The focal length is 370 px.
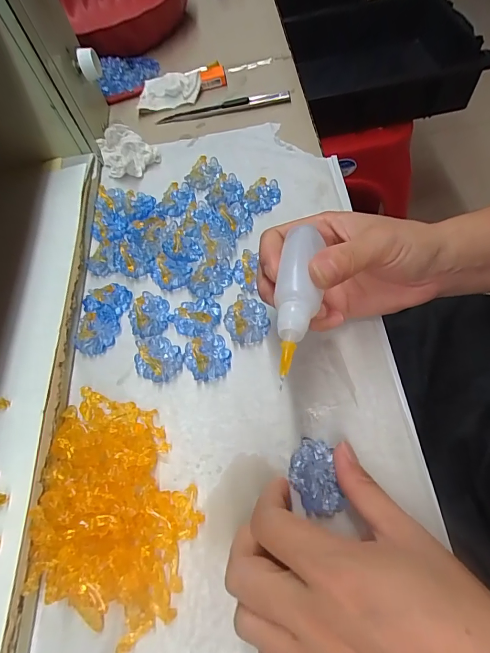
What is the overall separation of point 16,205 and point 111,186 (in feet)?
0.360

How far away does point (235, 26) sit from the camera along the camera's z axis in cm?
55.2

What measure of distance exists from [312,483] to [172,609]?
0.095 metres

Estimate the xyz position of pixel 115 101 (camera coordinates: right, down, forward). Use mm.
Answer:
(-149, -258, 430)

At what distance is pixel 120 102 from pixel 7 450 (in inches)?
15.24

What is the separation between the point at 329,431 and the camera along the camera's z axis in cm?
22.3

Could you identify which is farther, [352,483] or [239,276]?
[239,276]

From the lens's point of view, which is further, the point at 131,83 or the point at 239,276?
the point at 131,83

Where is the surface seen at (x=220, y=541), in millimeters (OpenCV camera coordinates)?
(-13, 116, 202)

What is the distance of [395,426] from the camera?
0.716 feet

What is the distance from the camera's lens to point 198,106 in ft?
1.307

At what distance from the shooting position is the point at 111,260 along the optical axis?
0.309 meters

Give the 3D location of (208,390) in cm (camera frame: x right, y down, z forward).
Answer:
(-2.4, 4.2, 24.6)

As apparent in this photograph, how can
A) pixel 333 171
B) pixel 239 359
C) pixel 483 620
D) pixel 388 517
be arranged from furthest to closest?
1. pixel 333 171
2. pixel 239 359
3. pixel 388 517
4. pixel 483 620

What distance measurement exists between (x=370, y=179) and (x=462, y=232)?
22.25 inches

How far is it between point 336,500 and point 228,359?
0.353 feet

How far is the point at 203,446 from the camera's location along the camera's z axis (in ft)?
0.749

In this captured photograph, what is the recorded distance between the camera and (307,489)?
205 mm

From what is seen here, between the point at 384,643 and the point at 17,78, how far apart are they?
0.430 m

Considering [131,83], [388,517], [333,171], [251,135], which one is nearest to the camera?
[388,517]

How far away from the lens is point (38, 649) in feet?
0.627

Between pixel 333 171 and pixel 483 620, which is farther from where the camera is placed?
pixel 333 171

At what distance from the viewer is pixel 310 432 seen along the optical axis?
0.739 feet
